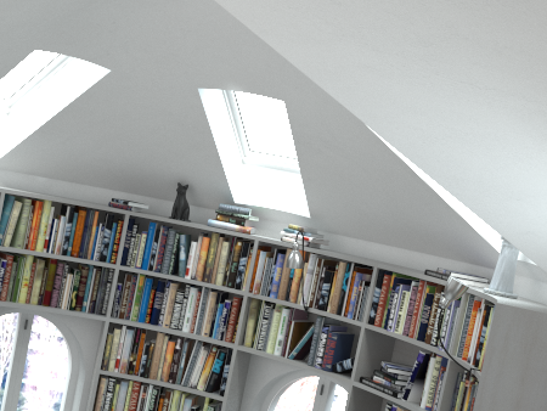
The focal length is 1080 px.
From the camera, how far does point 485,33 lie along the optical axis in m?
3.29

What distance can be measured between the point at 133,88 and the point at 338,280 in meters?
1.85

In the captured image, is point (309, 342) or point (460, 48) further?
point (309, 342)

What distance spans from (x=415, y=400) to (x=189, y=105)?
7.60 ft

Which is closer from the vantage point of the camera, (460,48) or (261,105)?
(460,48)

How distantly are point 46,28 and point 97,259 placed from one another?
2101 millimetres

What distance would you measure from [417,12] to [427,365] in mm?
3666

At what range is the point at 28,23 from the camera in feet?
19.1

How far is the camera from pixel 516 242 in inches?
179

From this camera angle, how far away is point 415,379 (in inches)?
259

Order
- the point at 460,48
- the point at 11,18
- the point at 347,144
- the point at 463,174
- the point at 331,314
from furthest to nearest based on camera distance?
the point at 331,314, the point at 347,144, the point at 11,18, the point at 463,174, the point at 460,48

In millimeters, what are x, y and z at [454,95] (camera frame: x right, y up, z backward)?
(589, 360, -3656)

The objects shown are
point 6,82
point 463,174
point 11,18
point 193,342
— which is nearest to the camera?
point 463,174

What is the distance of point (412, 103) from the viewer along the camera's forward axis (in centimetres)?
379

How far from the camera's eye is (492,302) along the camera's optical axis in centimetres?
564

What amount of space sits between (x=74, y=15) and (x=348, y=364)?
286 cm

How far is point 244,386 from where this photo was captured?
307 inches

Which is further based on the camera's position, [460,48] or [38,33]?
[38,33]

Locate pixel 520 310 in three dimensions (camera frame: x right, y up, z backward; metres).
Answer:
(1.16, -0.50, -5.21)

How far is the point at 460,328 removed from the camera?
20.3 feet

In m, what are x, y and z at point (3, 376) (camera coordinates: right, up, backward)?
(-6.21, -3.93, -24.18)

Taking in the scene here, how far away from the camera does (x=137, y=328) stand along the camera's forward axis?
759cm

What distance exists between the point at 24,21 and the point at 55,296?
2382mm
